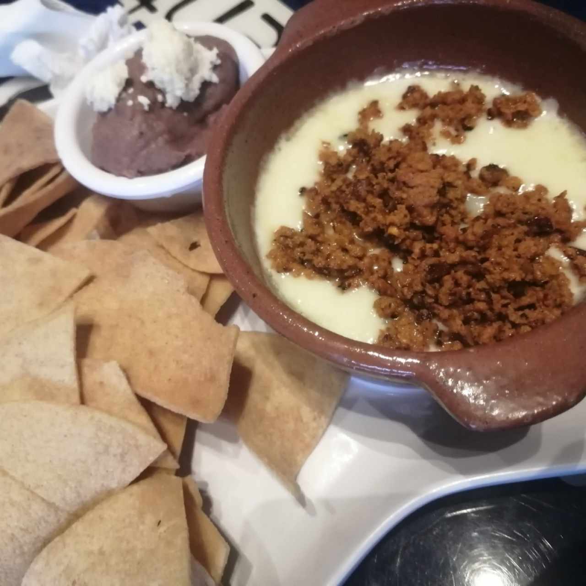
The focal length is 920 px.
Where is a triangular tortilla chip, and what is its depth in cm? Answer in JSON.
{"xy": [158, 336], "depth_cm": 28.0}
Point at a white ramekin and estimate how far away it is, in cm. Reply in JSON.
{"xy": [83, 121], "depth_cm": 31.9}
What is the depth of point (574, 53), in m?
0.261
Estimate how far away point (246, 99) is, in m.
0.264
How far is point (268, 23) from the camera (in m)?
0.355
